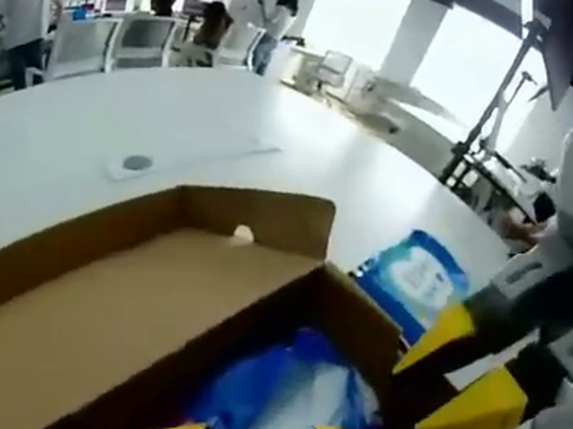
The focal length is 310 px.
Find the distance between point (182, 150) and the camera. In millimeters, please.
428 mm

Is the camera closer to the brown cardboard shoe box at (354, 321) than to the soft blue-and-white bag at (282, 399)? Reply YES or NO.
NO

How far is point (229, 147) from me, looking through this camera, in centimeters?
47.8 cm

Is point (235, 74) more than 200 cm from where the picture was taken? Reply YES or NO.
NO

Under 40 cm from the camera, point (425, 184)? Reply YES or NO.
NO

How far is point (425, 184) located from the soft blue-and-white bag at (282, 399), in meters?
0.668 m

